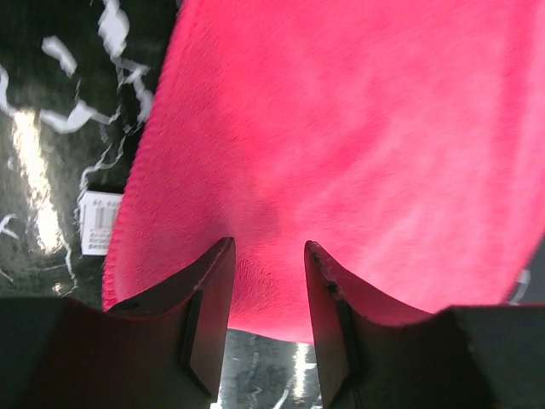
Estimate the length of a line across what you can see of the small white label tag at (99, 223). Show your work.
True span: about 1.2 cm
Opposite edges: (80, 222), (113, 225)
Span in pixels = sqrt((113 - 80)^2 + (225 - 222)^2) = 33 px
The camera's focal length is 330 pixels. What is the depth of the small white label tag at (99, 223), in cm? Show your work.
Distance from the camera = focal length * true span / span in pixels = 330 * 1.2 / 33 = 12.0 cm
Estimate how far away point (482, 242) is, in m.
0.225
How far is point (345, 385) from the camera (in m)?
0.074
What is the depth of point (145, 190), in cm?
13.1
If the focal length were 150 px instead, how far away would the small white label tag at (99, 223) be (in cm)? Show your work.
Distance from the camera = focal length * true span / span in pixels = 150 * 1.2 / 33 = 5.5 cm
